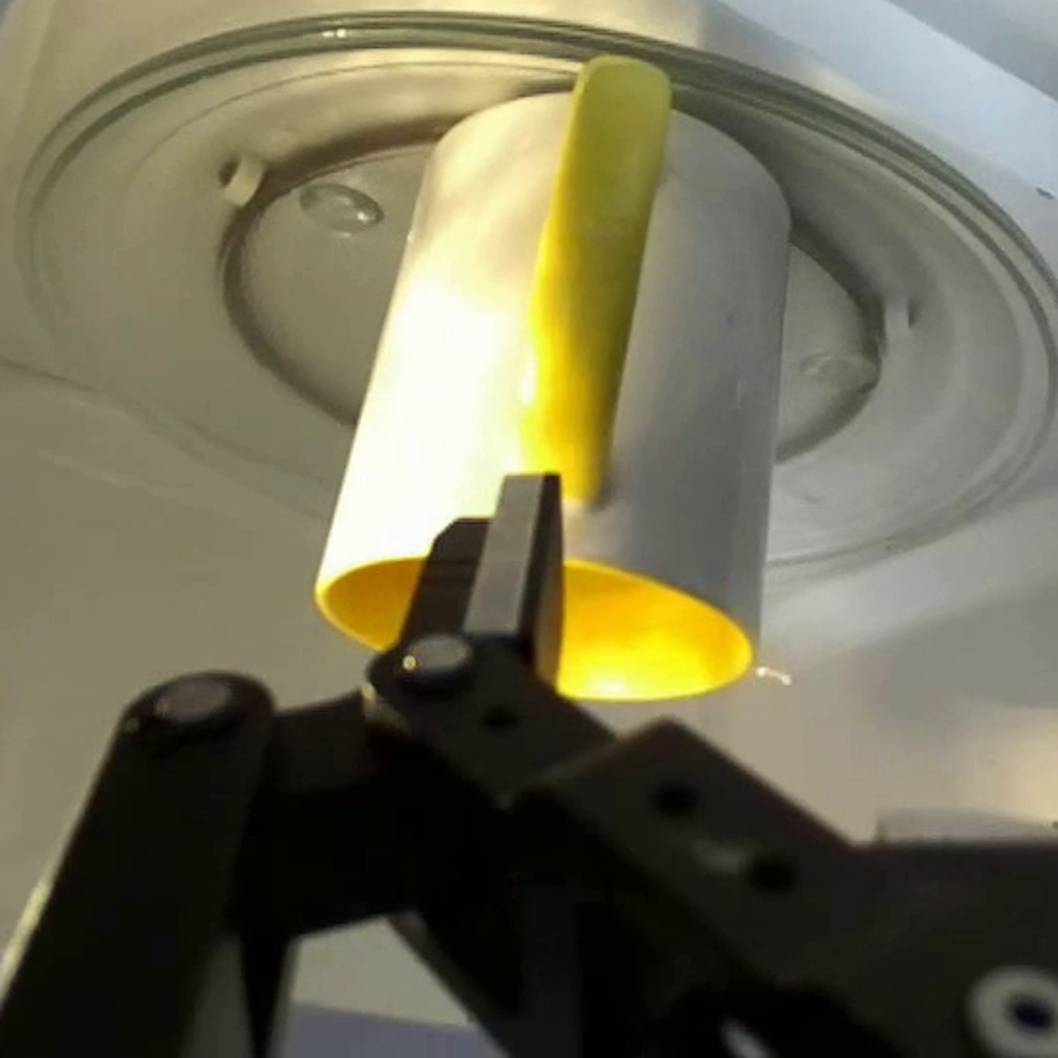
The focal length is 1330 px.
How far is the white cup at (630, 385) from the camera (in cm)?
25.3
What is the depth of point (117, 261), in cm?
33.6
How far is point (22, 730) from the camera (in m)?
0.473
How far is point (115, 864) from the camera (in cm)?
8.9
